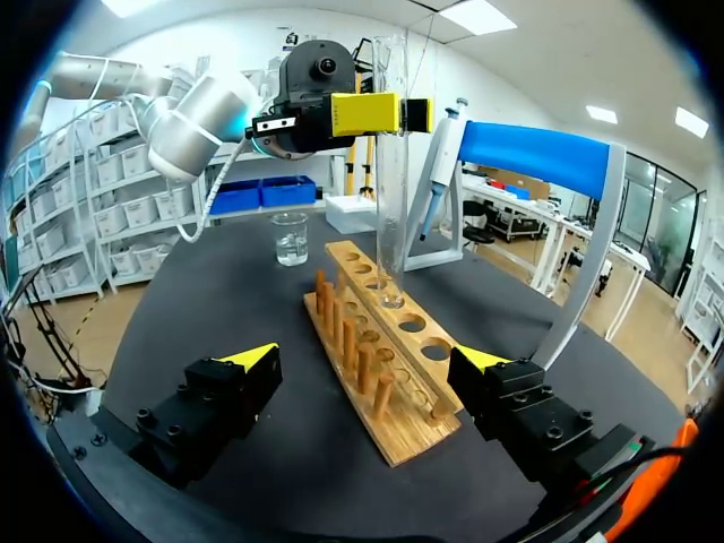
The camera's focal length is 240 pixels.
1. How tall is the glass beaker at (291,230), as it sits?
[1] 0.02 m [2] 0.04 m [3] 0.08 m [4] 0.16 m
3
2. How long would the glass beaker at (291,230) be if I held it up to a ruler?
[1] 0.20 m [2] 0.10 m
2
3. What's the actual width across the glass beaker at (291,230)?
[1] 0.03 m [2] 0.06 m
2
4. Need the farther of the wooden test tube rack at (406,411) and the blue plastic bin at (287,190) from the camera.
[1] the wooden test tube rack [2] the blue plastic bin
2
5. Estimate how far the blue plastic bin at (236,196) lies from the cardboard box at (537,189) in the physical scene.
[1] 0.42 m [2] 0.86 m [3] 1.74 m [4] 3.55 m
4
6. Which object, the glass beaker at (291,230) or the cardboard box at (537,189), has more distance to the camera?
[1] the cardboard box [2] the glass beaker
1
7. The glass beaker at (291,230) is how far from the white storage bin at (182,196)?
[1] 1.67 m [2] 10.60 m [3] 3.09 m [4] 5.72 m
1
